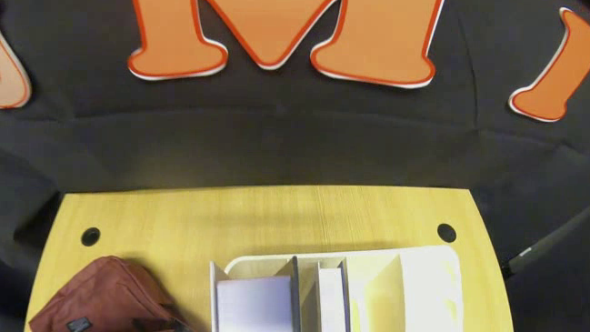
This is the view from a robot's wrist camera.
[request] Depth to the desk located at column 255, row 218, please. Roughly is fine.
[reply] 62 centimetres
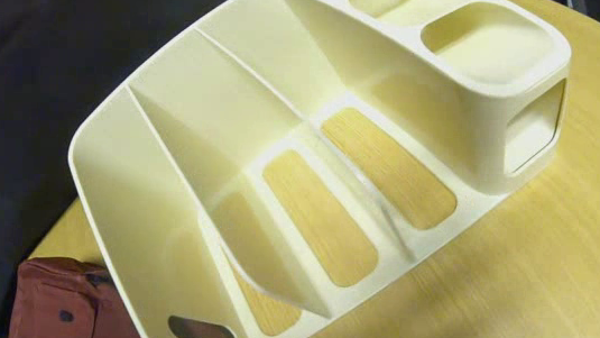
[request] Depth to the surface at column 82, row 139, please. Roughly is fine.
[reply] 28 centimetres
